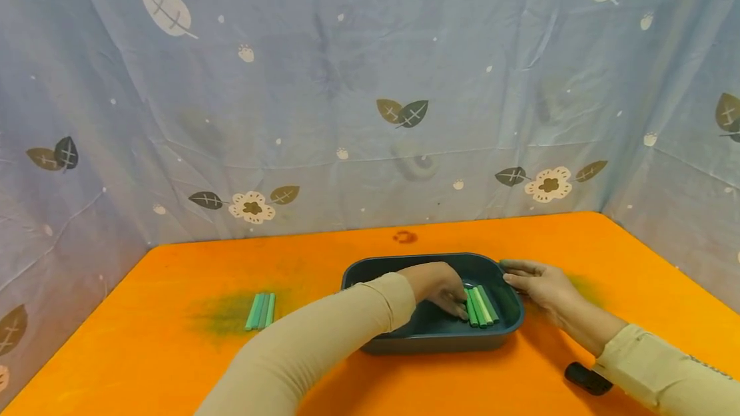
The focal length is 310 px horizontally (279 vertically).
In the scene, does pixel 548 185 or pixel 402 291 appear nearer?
pixel 402 291

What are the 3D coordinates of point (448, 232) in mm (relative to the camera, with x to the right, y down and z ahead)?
(167, 58, 662)

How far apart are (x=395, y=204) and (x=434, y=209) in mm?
88

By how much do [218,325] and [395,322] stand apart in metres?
0.314

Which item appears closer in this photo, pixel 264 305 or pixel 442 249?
pixel 264 305

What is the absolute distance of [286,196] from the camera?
2.091ft

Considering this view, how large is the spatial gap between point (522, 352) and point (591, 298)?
0.524 feet

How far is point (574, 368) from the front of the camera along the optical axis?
362 mm

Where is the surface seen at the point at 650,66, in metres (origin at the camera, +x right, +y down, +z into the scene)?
(0.477, -0.267, 0.534)

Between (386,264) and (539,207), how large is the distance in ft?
1.312

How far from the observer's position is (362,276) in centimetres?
50.5

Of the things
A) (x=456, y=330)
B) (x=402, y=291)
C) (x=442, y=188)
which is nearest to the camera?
(x=402, y=291)

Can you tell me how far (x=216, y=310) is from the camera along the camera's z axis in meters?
0.514

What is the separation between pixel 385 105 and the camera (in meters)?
0.539

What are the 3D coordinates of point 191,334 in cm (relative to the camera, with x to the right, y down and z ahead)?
(-27.4, 21.6, 47.0)

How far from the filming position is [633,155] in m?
0.595

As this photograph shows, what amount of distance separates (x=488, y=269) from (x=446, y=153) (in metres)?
0.250

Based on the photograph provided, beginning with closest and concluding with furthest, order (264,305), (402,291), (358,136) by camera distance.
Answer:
(402,291)
(264,305)
(358,136)

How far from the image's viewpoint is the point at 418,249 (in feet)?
2.021

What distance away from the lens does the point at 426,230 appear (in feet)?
2.217

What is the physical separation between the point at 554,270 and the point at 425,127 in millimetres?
330

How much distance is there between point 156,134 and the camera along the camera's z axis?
21.69 inches

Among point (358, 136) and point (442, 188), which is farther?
point (442, 188)
